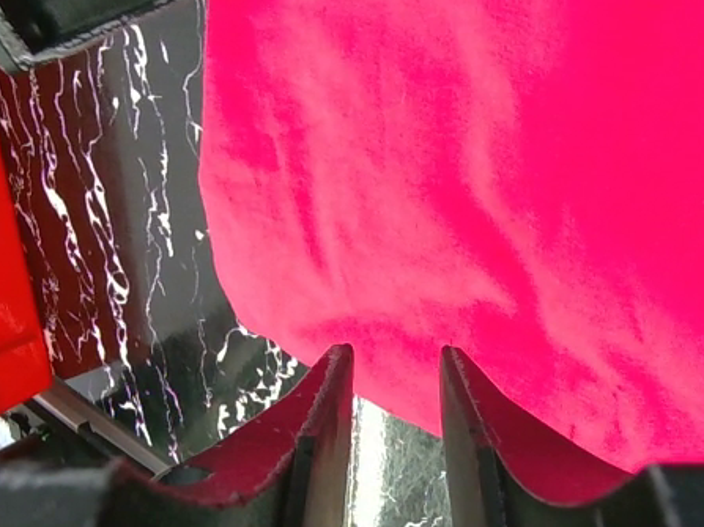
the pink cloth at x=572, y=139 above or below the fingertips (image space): above
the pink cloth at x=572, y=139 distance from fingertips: 0.085 m
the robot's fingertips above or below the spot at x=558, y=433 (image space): above
